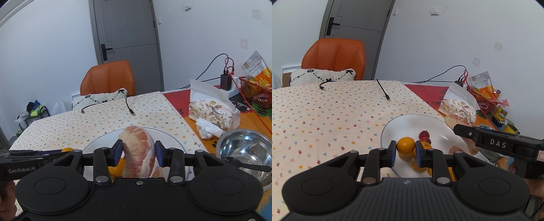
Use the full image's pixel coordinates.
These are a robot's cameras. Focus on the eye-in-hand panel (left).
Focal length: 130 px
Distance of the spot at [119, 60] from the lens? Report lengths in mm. 1587 mm.
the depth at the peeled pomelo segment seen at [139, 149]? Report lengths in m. 0.117 m.
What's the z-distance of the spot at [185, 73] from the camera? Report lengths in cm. 116.0 cm.
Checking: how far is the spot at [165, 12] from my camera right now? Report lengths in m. 1.097 m.
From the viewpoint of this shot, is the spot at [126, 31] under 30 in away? No.
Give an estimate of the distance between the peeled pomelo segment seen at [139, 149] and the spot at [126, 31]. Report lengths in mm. 1727 mm.
